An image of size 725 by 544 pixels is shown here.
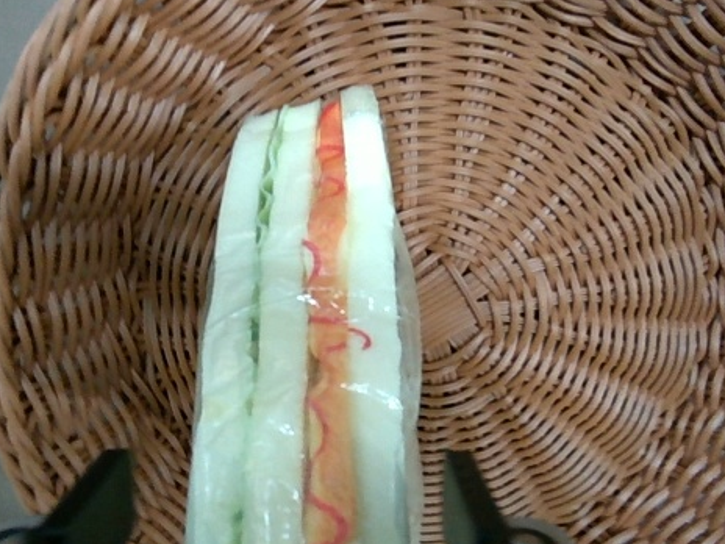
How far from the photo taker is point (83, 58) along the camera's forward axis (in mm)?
166

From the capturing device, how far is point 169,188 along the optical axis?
21.3 cm

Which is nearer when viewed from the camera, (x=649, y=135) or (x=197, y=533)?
(x=197, y=533)

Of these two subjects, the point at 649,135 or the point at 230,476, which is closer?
the point at 230,476

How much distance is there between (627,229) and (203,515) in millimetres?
170

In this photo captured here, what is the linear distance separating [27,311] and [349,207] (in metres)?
0.110

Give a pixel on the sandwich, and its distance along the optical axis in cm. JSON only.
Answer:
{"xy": [302, 360], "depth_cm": 14.3}

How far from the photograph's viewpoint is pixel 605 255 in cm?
21.9

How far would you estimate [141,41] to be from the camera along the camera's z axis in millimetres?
176

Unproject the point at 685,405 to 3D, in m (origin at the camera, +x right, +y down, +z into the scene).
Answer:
(0.124, 0.052, 0.238)

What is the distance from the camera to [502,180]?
0.216 m

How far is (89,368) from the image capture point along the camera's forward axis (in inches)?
8.21

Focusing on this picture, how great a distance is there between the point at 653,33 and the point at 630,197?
54 mm

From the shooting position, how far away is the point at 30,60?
0.533ft

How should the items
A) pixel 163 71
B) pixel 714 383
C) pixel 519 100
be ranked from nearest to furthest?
pixel 163 71 < pixel 519 100 < pixel 714 383

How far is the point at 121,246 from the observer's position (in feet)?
0.706

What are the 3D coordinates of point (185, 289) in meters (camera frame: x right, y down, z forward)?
(-0.065, 0.007, 0.221)

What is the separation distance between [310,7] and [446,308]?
0.114m
